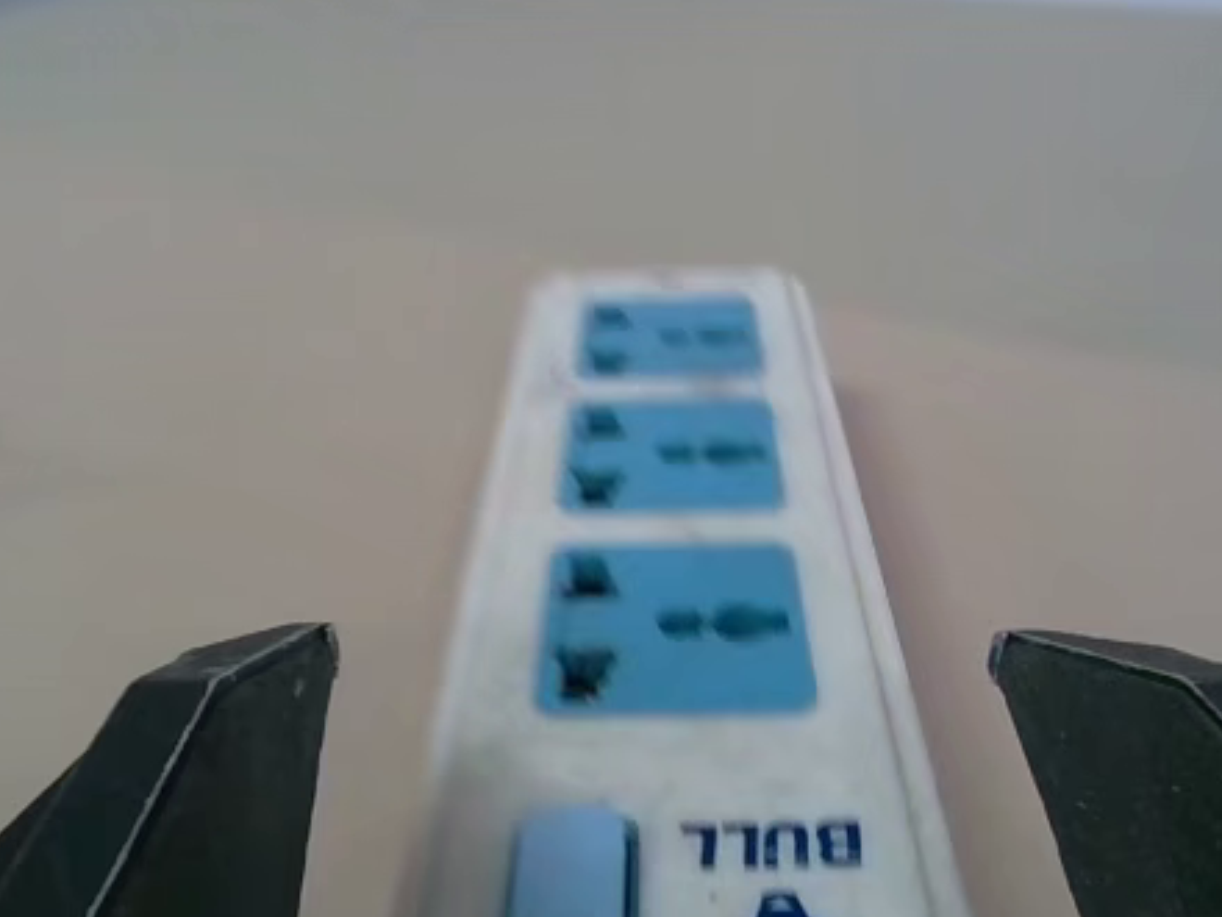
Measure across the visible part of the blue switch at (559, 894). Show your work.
Physical size ~ 1.3 cm
Edges: (509, 894), (634, 894)
Size in the image = 634 - 509 = 125 px
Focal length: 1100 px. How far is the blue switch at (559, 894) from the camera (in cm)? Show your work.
Depth = focal length * physical size / size in the image = 1100 * 1.3 / 125 = 11.4 cm
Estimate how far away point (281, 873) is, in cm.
8.6
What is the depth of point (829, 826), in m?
0.119
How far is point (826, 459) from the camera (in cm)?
18.1
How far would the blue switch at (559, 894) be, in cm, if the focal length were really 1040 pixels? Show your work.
Depth = focal length * physical size / size in the image = 1040 * 1.3 / 125 = 10.8 cm
